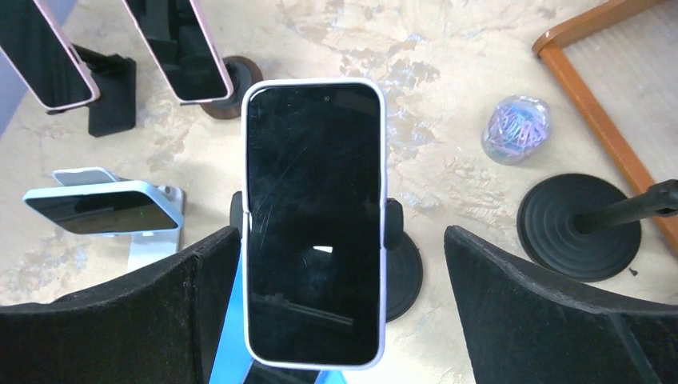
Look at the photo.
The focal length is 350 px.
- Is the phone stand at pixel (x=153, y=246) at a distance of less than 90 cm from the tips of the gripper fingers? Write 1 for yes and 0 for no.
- 1
